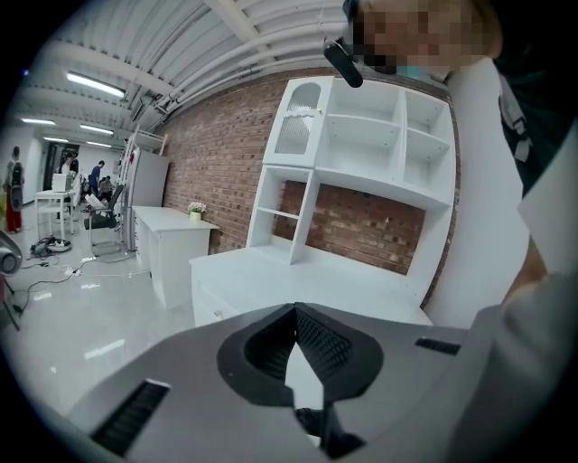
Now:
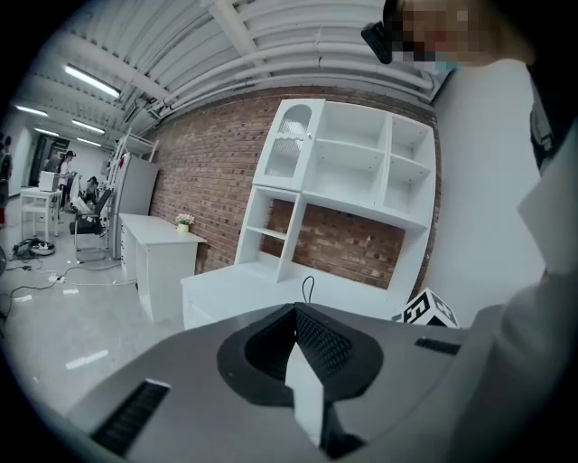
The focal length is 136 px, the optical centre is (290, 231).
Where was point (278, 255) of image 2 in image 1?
[291, 238]
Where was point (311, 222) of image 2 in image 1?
[325, 204]
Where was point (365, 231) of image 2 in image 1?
[383, 212]
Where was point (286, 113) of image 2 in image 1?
[294, 92]
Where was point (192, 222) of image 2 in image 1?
[204, 209]
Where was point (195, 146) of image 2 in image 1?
[204, 135]
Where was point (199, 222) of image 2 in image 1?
[211, 210]
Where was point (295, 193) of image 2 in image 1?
[308, 169]
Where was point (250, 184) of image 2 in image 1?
[261, 167]
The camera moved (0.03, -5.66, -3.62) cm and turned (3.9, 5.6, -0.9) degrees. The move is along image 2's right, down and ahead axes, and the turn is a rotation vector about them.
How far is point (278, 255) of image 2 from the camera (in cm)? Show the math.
Match in image 1: (291, 238)
Lens distortion: small
Without the rotation = (291, 238) rotated by (-3.9, -5.6, 0.9) degrees = (277, 247)
Shift in y = 247 - 255 = -8 px, too small to triangulate
Depth ≈ 100.3 cm
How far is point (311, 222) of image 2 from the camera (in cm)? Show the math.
Match in image 1: (325, 204)
Lens distortion: small
Without the rotation = (325, 204) rotated by (-3.9, -5.6, 0.9) degrees = (311, 214)
Shift in y = 214 - 222 = -8 px, too small to triangulate
Depth ≈ 97.7 cm
